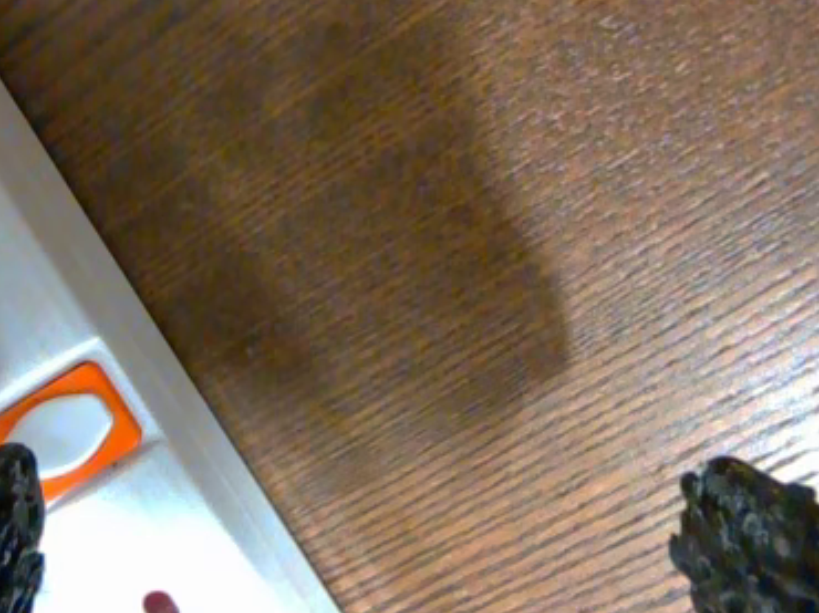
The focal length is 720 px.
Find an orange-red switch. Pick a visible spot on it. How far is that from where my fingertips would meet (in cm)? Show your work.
Where the fingertips would meet: at (372, 487), depth: about 9.5 cm
Orange-red switch: at (74, 421), depth: about 11.0 cm
Ahead = object depth - fingertip depth = 11.0 - 9.5 = 1.5 cm
Right of the fingertips: about -4.6 cm
Down from the fingertips: about -0.4 cm
Distance = sqrt(ahead^2 + right^2 + down^2) = sqrt(1.5^2 + (-4.6)^2 + (-0.4)^2) = 4.9 cm
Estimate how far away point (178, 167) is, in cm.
12.7
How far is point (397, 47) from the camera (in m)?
0.120
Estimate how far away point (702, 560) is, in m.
0.093
